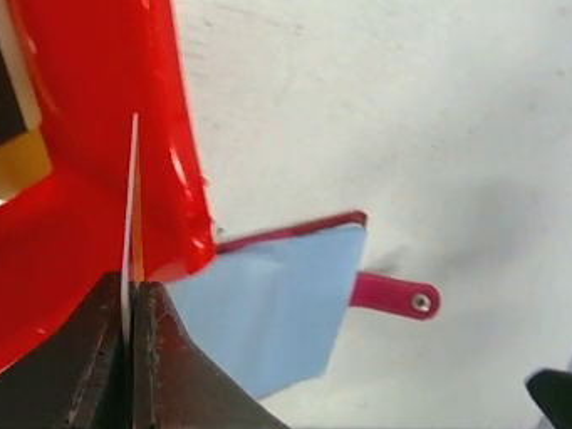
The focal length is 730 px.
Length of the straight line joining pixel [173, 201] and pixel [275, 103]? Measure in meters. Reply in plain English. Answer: The segment joining pixel [173, 201] and pixel [275, 103] has a length of 0.138 m.
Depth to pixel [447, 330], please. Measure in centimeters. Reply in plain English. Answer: The distance from the camera to pixel [447, 330] is 55.1 cm.
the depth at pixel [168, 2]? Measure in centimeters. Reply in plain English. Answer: In camera coordinates, pixel [168, 2] has a depth of 16.0 cm.
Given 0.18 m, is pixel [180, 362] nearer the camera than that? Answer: yes
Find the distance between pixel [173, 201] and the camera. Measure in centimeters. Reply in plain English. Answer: Pixel [173, 201] lies at roughly 19.0 cm from the camera.
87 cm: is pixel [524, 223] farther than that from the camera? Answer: no
